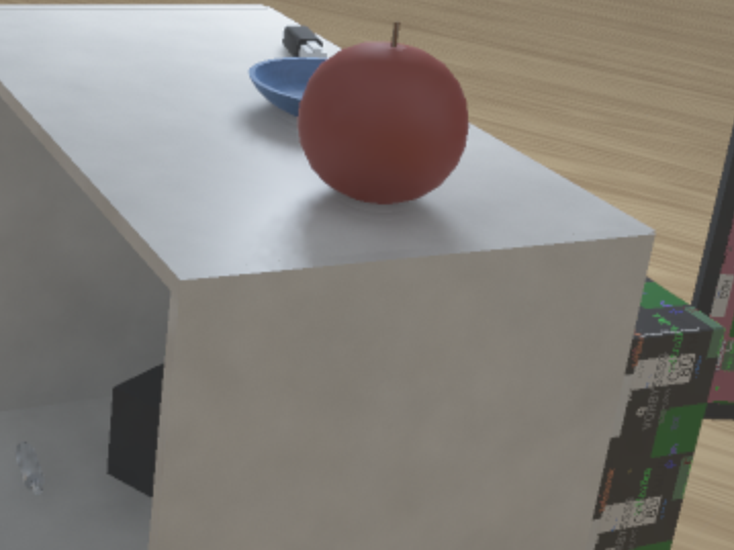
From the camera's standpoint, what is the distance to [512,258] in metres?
0.54

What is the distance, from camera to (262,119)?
649mm

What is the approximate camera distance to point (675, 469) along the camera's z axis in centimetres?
68.1

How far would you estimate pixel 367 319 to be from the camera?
1.693 ft

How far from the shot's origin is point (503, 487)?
23.27 inches

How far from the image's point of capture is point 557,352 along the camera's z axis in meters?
0.57

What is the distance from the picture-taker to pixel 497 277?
21.24 inches

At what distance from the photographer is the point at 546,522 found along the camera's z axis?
61.4 cm

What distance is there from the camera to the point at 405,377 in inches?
21.16
